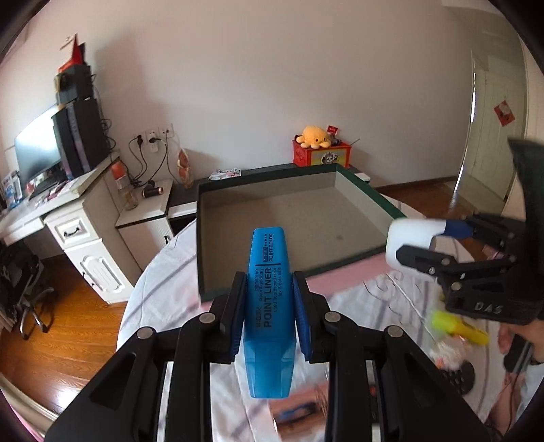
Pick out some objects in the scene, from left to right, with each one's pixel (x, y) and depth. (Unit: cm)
1. white cabinet: [93, 259]; 76.1 cm
2. white cabinet: [144, 240]; 97.5 cm
3. orange plush toy: [314, 137]; 112.5 cm
4. red toy box: [340, 154]; 120.9 cm

